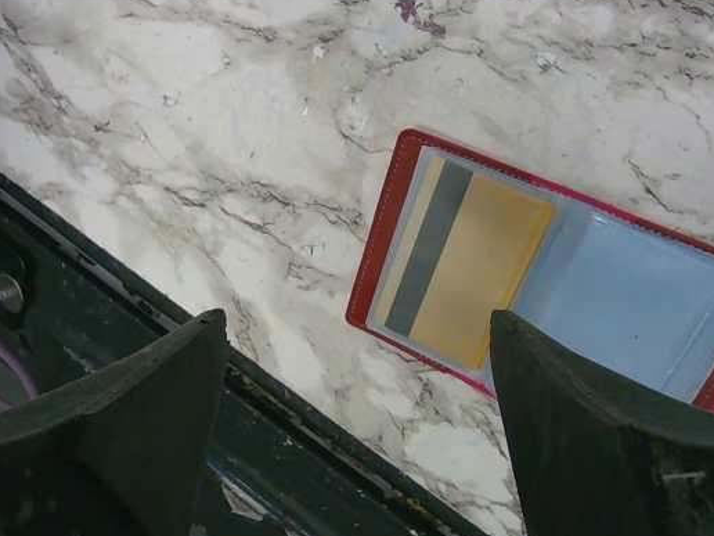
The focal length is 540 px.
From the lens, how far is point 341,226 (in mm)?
268

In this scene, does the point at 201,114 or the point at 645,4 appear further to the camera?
the point at 201,114

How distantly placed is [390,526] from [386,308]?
144 millimetres

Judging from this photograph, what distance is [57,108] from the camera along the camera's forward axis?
0.335 m

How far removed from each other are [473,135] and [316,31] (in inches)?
3.43

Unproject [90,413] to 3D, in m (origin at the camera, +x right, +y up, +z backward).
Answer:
(-0.039, -0.021, -0.082)

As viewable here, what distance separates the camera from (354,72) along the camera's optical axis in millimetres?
241

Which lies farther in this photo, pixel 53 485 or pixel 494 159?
pixel 494 159

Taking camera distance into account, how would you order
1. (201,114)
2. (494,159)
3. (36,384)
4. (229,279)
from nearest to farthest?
(494,159) < (201,114) < (229,279) < (36,384)

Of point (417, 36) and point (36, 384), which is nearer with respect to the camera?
point (417, 36)

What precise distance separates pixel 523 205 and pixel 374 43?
0.096 metres

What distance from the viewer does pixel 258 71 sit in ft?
0.863

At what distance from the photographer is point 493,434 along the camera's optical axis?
0.265 metres

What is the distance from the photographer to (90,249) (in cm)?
36.7

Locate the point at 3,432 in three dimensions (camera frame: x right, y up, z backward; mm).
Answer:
(-45, -21, -71)

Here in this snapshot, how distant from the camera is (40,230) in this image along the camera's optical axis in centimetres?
39.0

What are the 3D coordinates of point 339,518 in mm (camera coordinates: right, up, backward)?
(-10, -152, -334)

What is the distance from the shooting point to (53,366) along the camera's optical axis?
41.5 cm

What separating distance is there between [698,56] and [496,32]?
7.3 cm

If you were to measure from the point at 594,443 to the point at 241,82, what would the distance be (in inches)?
9.58

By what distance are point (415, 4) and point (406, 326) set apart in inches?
5.55

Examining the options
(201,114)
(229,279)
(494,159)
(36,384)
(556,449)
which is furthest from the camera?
(36,384)

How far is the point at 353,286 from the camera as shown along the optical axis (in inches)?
10.86
